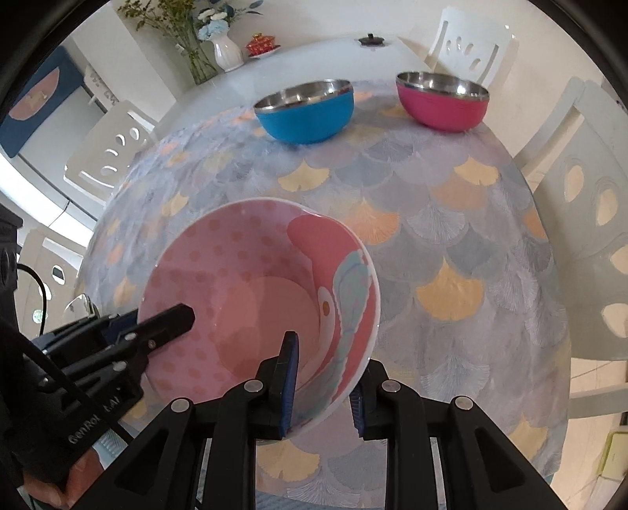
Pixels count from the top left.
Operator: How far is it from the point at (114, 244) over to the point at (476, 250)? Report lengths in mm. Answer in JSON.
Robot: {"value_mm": 510}
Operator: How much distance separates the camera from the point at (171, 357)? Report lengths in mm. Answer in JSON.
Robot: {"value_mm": 139}
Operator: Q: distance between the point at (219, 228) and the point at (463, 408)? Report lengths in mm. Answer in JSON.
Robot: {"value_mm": 166}
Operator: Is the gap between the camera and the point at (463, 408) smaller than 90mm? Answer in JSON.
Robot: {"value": true}
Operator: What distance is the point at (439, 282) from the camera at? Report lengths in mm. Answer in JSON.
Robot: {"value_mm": 173}
